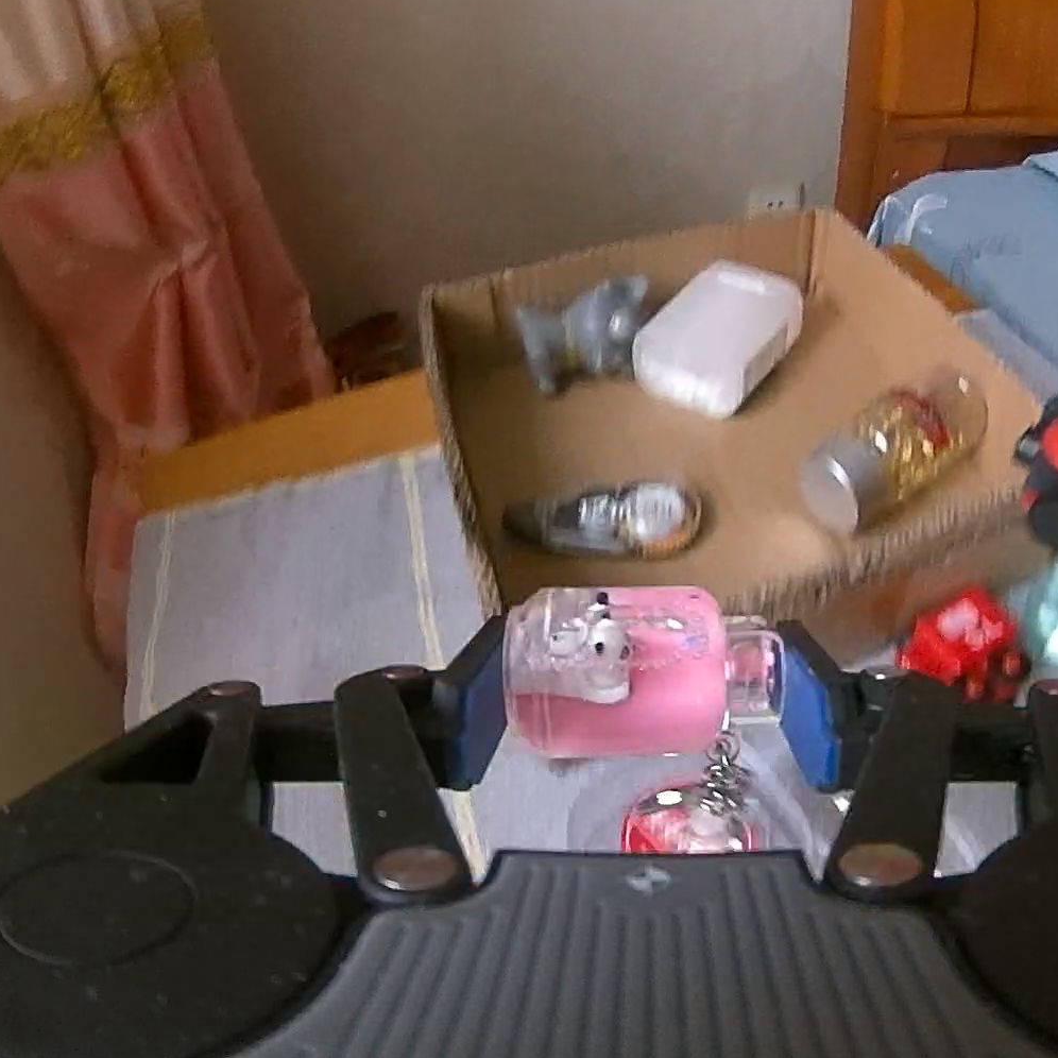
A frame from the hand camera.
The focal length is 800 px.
Seen from the wrist camera, is moving the cardboard box at x=877, y=330 toward the pink keychain bottle a move to the right or to the left?
Options: right | left
Answer: left
Is the white case at x=706, y=351 skinnier than 10cm?
Options: No | Yes
Answer: Yes
In terms of the image's left and right, which way does the cardboard box at x=877, y=330 go to reach the grey figurine?
Options: left | right
Answer: left
The white case at x=706, y=351: which way does the cardboard box at x=877, y=330 have to move to get there, right or left?
Options: right | left
Answer: left
Which is it for the pink keychain bottle to reach the white case at x=706, y=351: farther from the camera, or closer to it?
Options: closer | farther
Answer: farther
To get to the cardboard box at x=877, y=330, which way along the depth axis does the pink keychain bottle move, closer to the camera or farther from it?
Options: farther | closer
Answer: farther
With respect to the camera, is the grey figurine moved farther or closer when it's brought to the pink keychain bottle?
Options: closer | farther
Answer: closer
Direction in the image for moving the cardboard box at x=877, y=330 to the pink keychain bottle? Answer up or down.
Options: up | down
Answer: down
